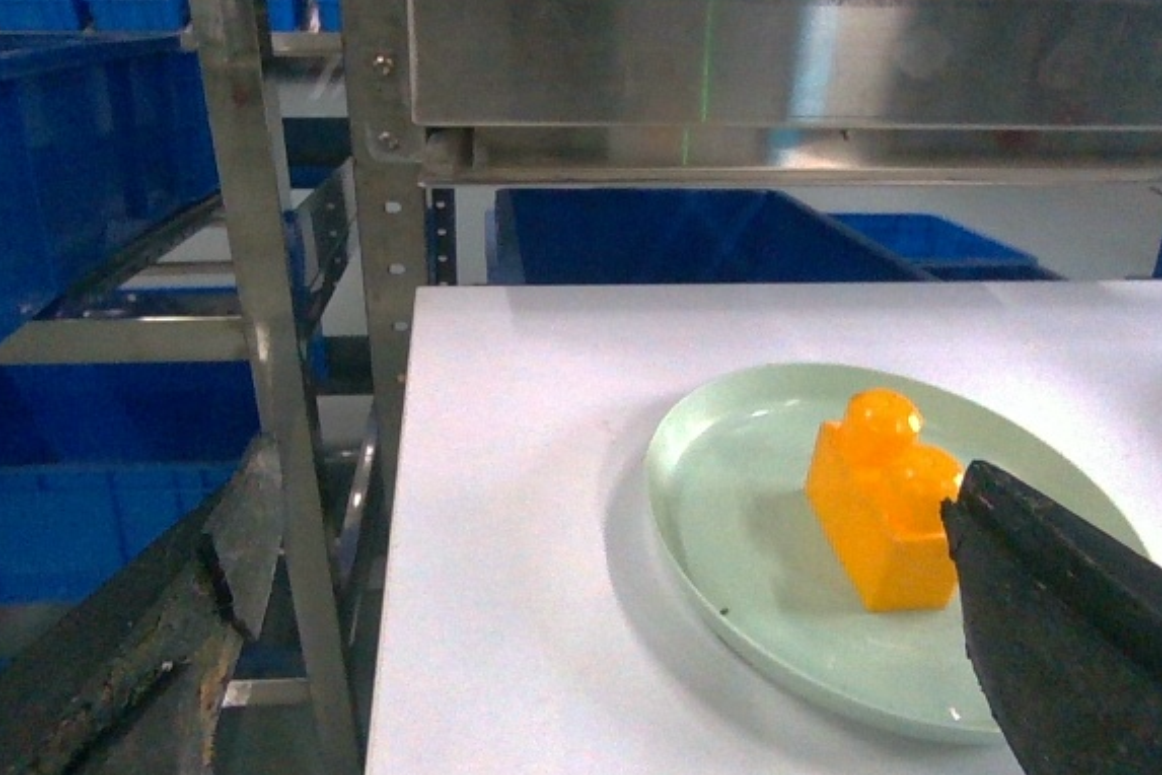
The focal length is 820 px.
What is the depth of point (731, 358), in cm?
43.2
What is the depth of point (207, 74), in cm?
50.5
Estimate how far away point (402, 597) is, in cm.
29.4
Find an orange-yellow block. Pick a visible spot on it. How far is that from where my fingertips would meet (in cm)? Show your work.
Where the fingertips would meet: at (606, 504), depth ≈ 10.0 cm
Orange-yellow block: at (877, 483), depth ≈ 28.6 cm
Forward = object depth − fingertip depth = 28.6 − 10.0 = 18.6 cm
Right of the fingertips ≈ 11.1 cm
Down from the fingertips ≈ 3.5 cm
Straight-line distance = √(forward² + right² + down²) = √(18.6² + 11.1² + 3.5²) = 21.9 cm
